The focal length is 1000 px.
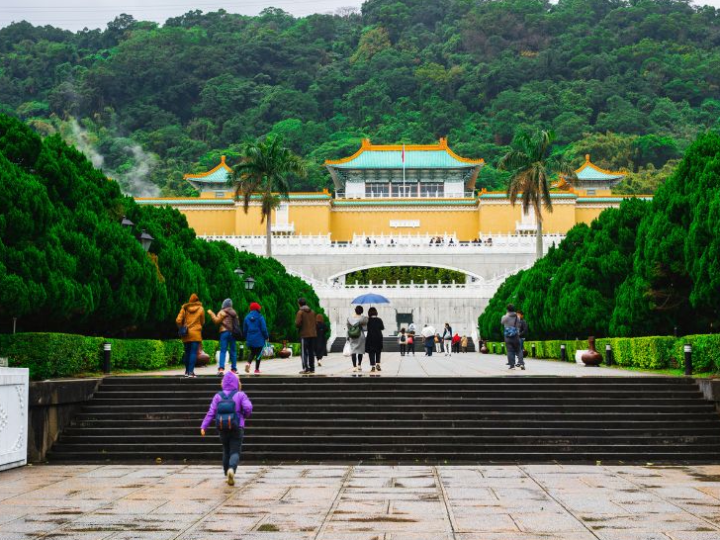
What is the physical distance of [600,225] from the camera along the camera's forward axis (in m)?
21.8

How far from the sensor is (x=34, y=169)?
1462 cm

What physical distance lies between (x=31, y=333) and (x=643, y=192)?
50.8 m

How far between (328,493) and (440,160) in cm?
5140

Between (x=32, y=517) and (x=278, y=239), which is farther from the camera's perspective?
(x=278, y=239)

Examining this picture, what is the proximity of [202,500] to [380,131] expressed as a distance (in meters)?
71.8

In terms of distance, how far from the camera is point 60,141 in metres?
16.0

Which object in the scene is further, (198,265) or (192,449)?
(198,265)

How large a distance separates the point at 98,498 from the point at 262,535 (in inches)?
83.2

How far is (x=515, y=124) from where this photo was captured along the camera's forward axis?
77.1 meters

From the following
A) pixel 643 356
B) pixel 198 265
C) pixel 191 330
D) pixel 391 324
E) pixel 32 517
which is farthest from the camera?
pixel 391 324

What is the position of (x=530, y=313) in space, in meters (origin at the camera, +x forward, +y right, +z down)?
(27.46, 4.70, 1.19)

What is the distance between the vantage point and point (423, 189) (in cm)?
5948

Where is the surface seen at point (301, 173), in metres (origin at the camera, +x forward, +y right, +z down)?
(43.97, -2.58, -4.23)

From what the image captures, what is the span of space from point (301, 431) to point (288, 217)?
4498 centimetres

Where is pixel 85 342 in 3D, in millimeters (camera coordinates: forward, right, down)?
(14150, -3853, 1022)

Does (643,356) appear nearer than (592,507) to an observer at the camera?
No

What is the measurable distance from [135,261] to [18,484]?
7919 mm

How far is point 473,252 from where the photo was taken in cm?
5000

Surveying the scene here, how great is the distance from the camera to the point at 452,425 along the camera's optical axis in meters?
11.3

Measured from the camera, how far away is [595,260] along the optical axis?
21475 mm

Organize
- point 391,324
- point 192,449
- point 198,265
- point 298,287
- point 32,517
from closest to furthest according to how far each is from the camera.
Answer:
1. point 32,517
2. point 192,449
3. point 198,265
4. point 298,287
5. point 391,324

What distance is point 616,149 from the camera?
69121mm
